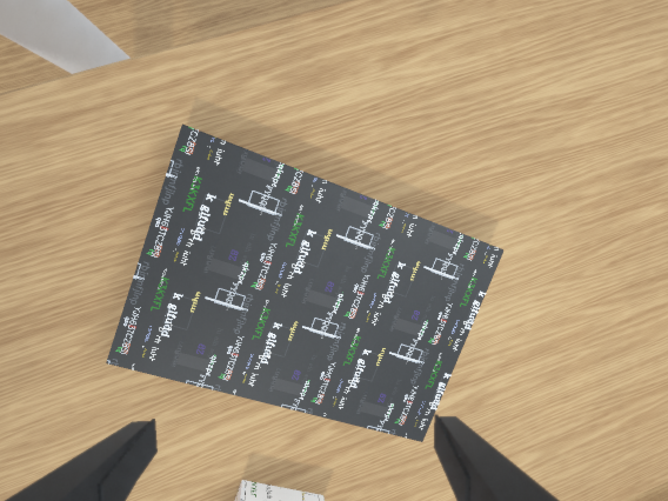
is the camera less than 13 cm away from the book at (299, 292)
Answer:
No
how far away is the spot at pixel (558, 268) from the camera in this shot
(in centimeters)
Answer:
34.7 cm
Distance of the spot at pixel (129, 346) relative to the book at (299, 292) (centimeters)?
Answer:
12.0 cm
